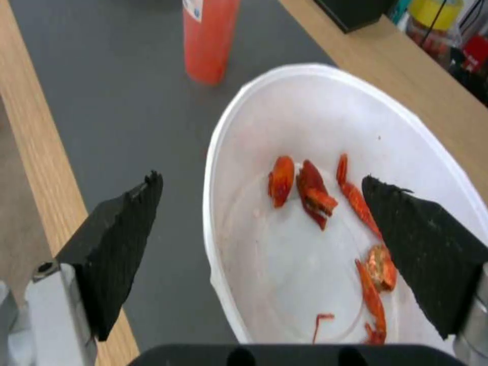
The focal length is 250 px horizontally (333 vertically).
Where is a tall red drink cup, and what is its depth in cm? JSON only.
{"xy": [209, 19], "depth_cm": 26.5}
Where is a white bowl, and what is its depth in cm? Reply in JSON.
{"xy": [282, 271], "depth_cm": 24.1}
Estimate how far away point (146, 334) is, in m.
0.198
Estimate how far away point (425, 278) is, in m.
0.087
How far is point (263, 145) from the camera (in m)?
0.254
